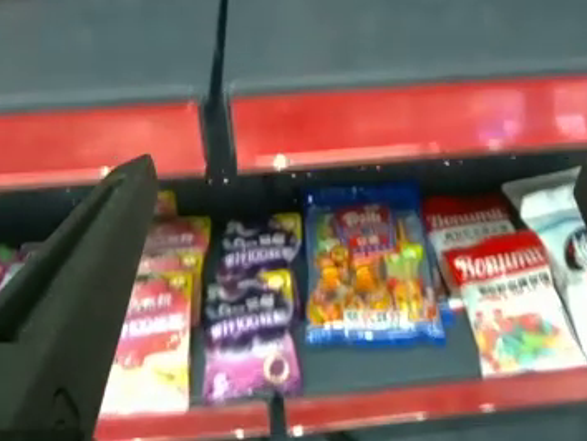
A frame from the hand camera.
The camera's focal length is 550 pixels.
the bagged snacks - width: 152 mm.
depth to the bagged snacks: 678 mm.
